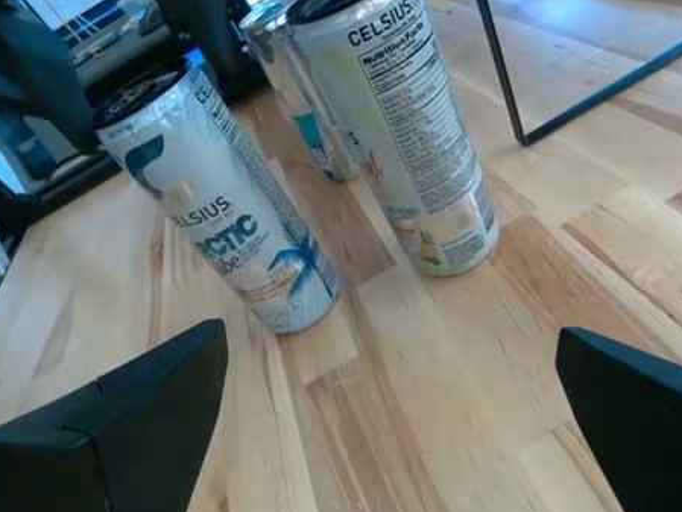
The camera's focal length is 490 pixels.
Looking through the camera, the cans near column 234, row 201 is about twenty-four centimetres away.
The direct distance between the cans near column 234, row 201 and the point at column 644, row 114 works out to twenty-six centimetres.
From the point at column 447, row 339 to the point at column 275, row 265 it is ten centimetres.
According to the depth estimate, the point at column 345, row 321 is twenty-nine centimetres from the camera.
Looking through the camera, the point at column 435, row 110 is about twenty-two centimetres away.
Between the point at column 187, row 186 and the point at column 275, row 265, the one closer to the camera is the point at column 187, row 186.
